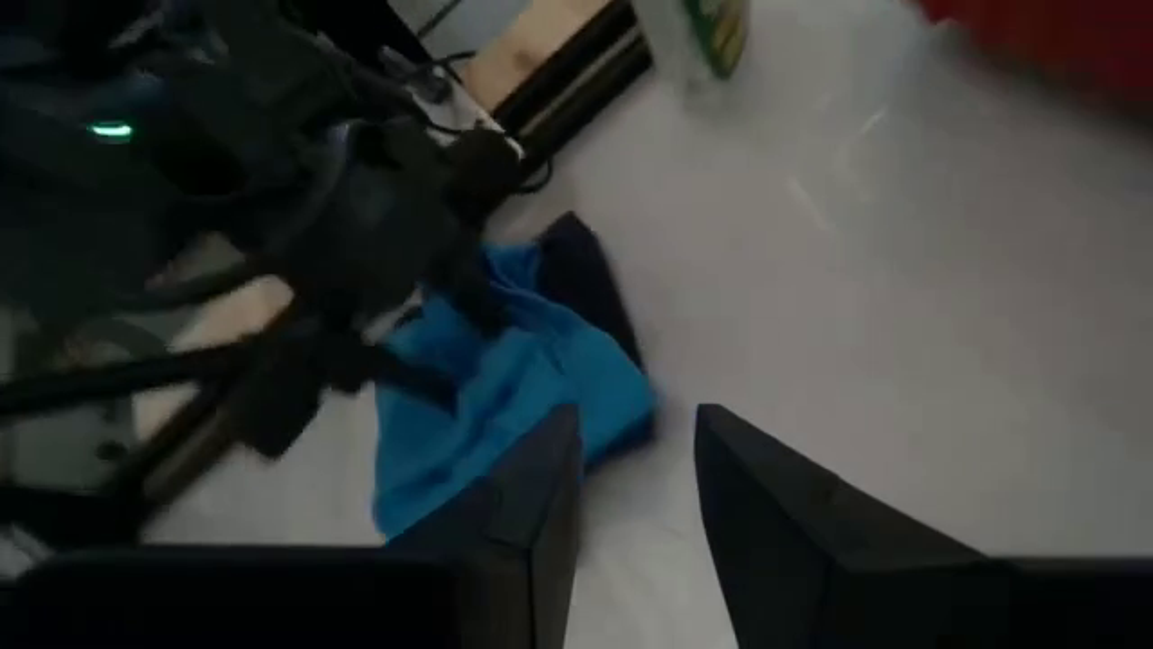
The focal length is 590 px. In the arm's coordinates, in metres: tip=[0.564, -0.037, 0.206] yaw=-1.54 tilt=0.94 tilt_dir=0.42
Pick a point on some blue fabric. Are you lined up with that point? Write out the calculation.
Blue fabric: pixel (553, 363)
Spot straight below the gripper: (802, 548)
Error right in the image ≈ -0.106 m
Error up in the image ≈ 0.094 m
Image right, in the arm's axes = (cos(yaw), sin(yaw)) = (cos(-1.54), sin(-1.54)) = (0.031, -1.000)
Image up, in the arm's axes = (-sin(yaw), cos(yaw)) = (1.000, 0.031)
Move = error right × image right + error up × image up = -0.106 × (0.031, -1.000) + 0.094 × (1.000, 0.031) = (0.091, 0.109) m
Goal = tip + move = (0.564, -0.037) + (0.091, 0.109) = (0.655, 0.072) m
Distance to move = √(0.091² + 0.109²) = 0.142 m
Lined up (within 0.02 m)? 0.142 ≥ 0.02, so no
